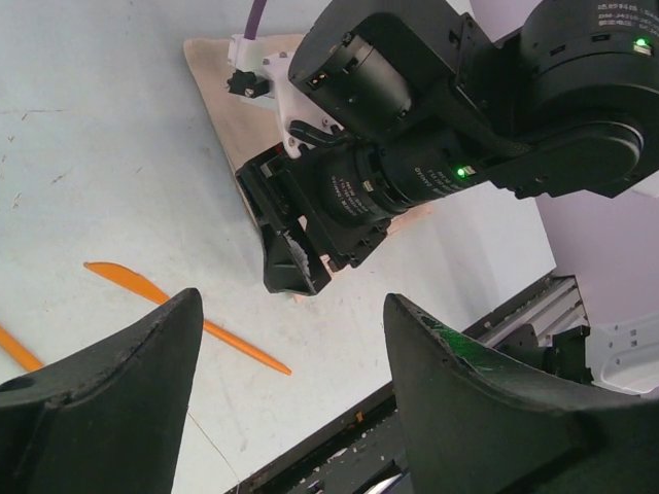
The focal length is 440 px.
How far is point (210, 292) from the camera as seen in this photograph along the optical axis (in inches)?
14.07

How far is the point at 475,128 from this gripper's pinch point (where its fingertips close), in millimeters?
119

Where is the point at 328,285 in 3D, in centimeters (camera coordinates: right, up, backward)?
(-0.2, -3.9, -44.4)

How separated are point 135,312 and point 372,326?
0.247m

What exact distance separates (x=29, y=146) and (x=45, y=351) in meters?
0.140

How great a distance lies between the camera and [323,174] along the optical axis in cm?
28.8

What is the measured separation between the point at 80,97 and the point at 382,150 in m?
0.234

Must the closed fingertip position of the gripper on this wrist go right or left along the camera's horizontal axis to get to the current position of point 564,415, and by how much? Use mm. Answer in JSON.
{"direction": "right", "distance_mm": 40}

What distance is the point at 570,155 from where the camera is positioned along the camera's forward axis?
0.186 metres

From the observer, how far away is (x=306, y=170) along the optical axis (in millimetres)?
289

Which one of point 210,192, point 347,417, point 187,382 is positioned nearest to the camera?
point 187,382

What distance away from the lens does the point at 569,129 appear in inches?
7.16

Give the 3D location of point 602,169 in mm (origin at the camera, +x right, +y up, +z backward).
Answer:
(111, 32, -188)

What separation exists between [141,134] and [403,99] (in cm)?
23.3

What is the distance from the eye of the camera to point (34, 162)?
11.37 inches

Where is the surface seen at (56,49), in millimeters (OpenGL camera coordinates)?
(-204, 147, -313)

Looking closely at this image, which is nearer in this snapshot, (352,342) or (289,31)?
(352,342)

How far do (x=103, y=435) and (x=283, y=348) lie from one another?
0.326 meters

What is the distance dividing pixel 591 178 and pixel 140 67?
1.099ft

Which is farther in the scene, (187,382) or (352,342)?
(352,342)

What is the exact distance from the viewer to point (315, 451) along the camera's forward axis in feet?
1.298

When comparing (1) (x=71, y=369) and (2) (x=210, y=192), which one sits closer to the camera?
(1) (x=71, y=369)

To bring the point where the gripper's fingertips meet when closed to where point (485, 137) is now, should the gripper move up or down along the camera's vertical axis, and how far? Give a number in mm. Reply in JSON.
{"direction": "up", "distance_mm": 68}

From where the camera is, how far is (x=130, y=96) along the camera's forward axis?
0.345m

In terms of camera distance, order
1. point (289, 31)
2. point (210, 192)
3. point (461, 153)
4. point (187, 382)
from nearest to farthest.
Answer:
point (187, 382)
point (461, 153)
point (210, 192)
point (289, 31)

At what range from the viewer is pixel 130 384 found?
0.274 ft

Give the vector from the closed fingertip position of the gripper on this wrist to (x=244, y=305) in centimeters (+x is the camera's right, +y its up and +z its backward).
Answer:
(-6.0, -3.2, -22.7)
